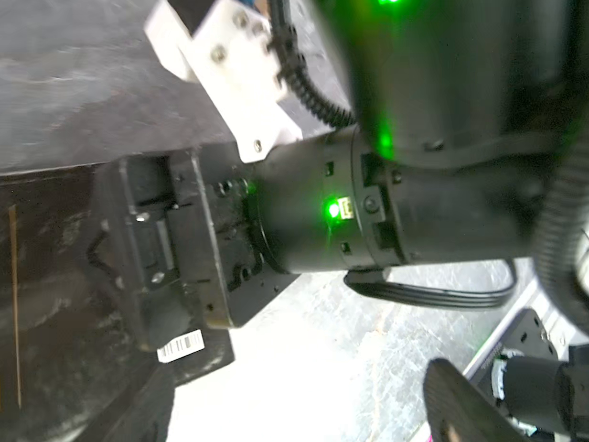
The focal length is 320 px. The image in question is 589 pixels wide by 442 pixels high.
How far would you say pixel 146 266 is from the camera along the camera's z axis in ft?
0.37

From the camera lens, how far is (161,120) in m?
0.26

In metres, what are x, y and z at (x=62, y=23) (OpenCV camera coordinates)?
(-0.182, -0.145, 0.241)

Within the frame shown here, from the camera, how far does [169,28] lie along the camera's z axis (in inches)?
5.64

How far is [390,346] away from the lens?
1.028 ft

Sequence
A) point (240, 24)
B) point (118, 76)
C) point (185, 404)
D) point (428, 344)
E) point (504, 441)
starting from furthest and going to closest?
point (428, 344) > point (118, 76) > point (185, 404) > point (240, 24) > point (504, 441)

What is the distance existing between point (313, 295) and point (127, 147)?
0.19 metres

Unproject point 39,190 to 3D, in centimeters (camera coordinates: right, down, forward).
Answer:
(-17.2, -2.0, 21.5)

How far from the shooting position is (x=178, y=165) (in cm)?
11.2

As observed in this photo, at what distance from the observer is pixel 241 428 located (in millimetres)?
243

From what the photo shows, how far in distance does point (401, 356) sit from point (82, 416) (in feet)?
0.84

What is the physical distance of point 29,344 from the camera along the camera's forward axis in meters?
0.20

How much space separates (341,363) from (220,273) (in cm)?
21.1

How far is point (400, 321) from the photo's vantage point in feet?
1.06

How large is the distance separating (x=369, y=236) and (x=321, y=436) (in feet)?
0.71

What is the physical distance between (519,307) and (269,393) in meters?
0.34

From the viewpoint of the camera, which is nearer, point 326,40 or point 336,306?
point 326,40

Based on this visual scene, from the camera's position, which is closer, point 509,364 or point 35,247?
point 35,247

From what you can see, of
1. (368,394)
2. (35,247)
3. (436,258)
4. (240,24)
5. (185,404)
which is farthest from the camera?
(368,394)

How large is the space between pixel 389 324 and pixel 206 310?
0.792ft

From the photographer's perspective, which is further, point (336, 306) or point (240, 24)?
point (336, 306)

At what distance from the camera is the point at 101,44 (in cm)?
25.1

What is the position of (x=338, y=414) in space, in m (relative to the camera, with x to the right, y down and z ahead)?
(0.036, 0.148, 0.277)
